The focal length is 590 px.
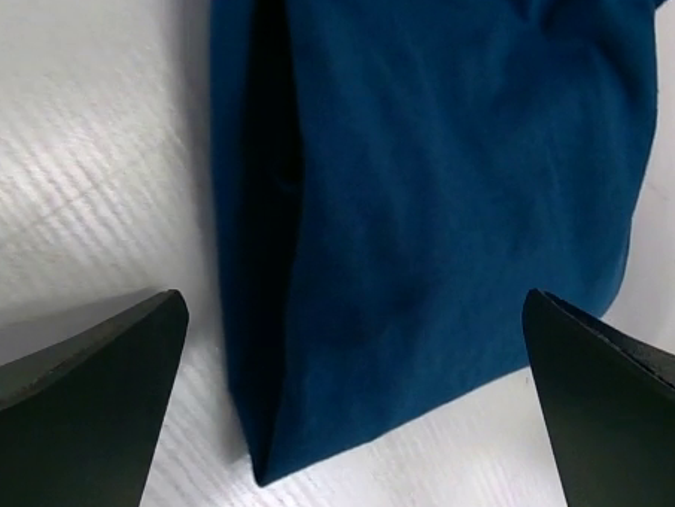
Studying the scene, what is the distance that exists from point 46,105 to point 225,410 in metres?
0.09

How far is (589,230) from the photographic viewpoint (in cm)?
22.5

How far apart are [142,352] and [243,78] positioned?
0.235ft

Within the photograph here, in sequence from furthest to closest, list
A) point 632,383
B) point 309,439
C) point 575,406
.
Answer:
1. point 309,439
2. point 575,406
3. point 632,383

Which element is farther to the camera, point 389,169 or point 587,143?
point 587,143

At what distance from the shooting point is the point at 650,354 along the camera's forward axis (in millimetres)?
100

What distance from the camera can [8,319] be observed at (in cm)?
12.5

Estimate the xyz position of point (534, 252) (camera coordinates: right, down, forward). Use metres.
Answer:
(0.070, 0.000, 0.206)

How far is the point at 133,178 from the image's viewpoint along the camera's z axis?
14.1 cm

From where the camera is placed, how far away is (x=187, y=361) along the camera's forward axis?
0.15 meters

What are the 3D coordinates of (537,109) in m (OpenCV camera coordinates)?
(0.068, -0.049, 0.196)

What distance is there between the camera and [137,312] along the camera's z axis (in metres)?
0.13

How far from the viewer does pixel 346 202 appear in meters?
0.15

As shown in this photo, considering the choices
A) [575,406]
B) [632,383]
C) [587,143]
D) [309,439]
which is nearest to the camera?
[632,383]

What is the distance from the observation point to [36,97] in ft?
0.41

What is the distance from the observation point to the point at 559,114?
202 millimetres

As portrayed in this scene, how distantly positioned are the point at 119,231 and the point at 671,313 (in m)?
0.39

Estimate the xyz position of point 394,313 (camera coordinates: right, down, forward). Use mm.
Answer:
(16, 17, 166)

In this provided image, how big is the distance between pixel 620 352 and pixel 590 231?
13.8cm

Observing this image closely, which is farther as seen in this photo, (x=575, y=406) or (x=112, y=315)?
(x=112, y=315)

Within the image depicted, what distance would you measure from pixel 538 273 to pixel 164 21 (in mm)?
148

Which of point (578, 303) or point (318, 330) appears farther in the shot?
point (578, 303)

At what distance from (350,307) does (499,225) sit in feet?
0.21
